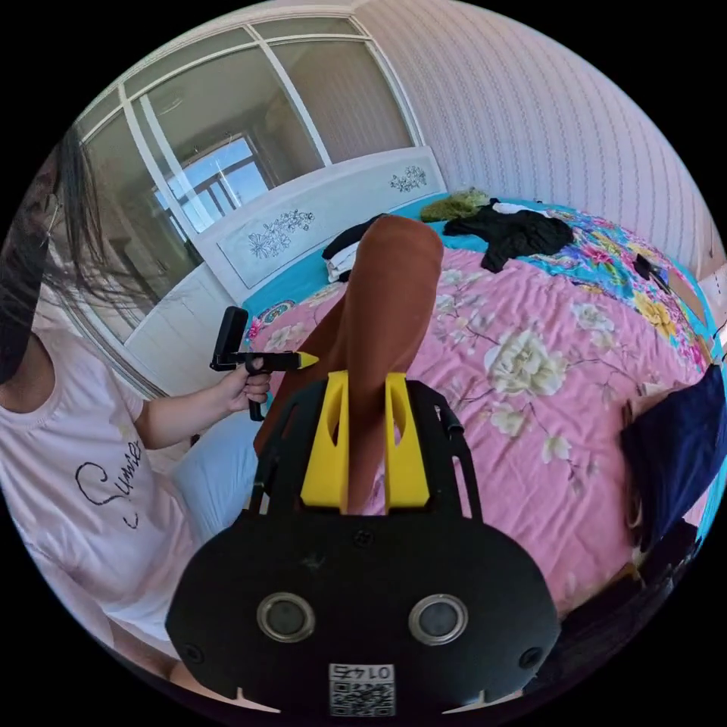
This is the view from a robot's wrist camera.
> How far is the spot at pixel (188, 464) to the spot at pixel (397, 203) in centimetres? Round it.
177
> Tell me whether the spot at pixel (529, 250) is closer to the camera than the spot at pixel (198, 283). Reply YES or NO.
YES
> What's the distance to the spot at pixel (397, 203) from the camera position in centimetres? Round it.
122
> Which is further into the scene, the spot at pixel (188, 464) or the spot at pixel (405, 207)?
spot at pixel (405, 207)
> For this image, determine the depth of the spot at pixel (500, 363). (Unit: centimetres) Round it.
37
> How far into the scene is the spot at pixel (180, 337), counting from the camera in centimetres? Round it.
105
